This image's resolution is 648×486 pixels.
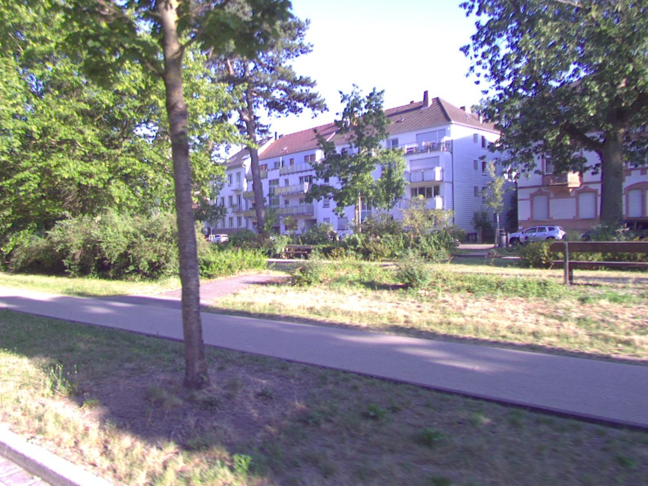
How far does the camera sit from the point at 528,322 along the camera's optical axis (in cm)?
722

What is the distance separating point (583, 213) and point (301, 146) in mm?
37247

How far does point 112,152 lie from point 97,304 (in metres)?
10.0

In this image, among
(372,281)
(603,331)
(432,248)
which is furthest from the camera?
(432,248)

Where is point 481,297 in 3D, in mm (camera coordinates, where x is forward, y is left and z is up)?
(8775, -2595, -875)

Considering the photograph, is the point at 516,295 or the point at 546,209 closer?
the point at 516,295

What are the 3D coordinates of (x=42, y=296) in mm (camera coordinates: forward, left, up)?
(12005, 6956, -1284)

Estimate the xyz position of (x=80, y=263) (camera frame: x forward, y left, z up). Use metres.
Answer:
(15.22, 7.58, -0.62)

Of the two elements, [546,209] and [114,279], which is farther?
[546,209]

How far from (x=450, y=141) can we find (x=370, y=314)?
47.0 meters

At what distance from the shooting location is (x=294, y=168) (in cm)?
6829

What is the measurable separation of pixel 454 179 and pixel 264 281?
141 feet

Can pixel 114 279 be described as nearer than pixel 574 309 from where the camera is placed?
No

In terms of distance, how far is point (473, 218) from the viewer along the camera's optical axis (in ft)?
182

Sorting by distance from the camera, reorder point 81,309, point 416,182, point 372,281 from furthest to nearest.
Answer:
point 416,182 → point 372,281 → point 81,309

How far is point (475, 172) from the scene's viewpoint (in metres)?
56.0

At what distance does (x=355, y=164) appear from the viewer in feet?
146

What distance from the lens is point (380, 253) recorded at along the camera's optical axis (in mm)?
26098

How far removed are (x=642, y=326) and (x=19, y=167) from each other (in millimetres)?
18400

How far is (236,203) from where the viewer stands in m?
77.7

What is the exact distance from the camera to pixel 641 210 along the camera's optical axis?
136 ft

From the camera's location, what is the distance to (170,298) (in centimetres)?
1131

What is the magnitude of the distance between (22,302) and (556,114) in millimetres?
25556
